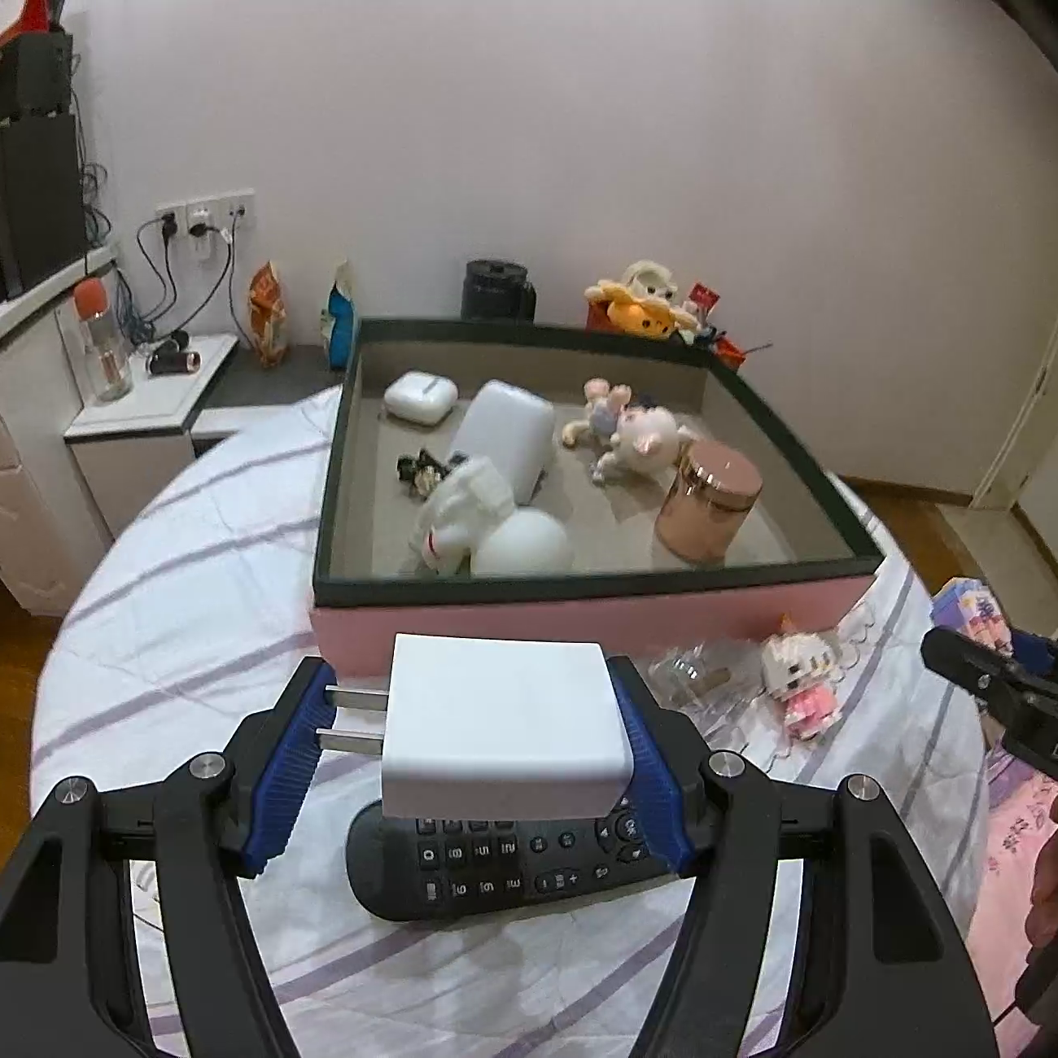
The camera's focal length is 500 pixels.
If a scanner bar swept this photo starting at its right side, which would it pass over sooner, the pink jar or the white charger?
the pink jar

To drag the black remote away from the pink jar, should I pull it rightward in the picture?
no

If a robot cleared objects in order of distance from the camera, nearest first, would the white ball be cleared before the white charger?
no

